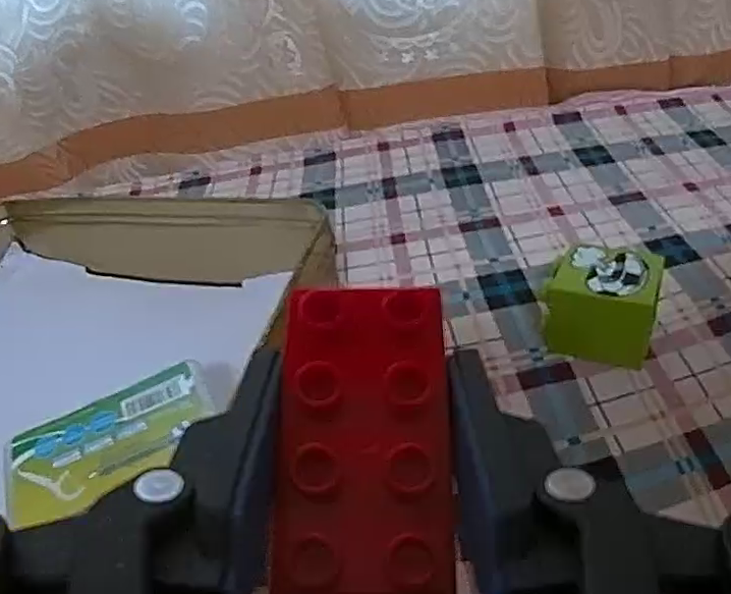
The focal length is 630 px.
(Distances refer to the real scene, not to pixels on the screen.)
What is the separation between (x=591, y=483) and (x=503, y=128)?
0.347m

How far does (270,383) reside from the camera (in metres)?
0.109

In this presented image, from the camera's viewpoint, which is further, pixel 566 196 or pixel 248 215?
pixel 566 196

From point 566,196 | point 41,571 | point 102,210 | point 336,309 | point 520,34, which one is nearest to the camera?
point 41,571

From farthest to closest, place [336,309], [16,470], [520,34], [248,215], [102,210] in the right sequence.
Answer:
[520,34] > [102,210] > [248,215] > [16,470] > [336,309]

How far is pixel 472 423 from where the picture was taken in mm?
98

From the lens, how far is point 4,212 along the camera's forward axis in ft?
0.942

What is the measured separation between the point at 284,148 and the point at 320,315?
0.320 metres

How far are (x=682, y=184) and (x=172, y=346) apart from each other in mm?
276

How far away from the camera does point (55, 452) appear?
0.578 ft

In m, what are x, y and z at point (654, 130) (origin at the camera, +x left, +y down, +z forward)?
(-0.190, -0.104, 0.366)

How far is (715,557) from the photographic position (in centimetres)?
7.0

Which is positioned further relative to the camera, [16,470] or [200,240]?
[200,240]

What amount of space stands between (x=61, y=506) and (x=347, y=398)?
0.108 meters

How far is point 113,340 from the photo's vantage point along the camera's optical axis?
259 mm

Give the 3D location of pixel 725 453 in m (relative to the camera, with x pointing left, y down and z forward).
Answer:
(-0.118, 0.056, 0.178)

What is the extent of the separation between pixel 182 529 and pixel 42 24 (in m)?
0.411

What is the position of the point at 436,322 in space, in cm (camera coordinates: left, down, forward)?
(-1.3, 0.5, 11.8)

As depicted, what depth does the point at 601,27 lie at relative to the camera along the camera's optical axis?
387mm

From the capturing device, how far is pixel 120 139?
422 mm

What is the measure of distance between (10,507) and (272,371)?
0.117 m

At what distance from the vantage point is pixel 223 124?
1.345 feet

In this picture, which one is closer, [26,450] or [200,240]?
[26,450]
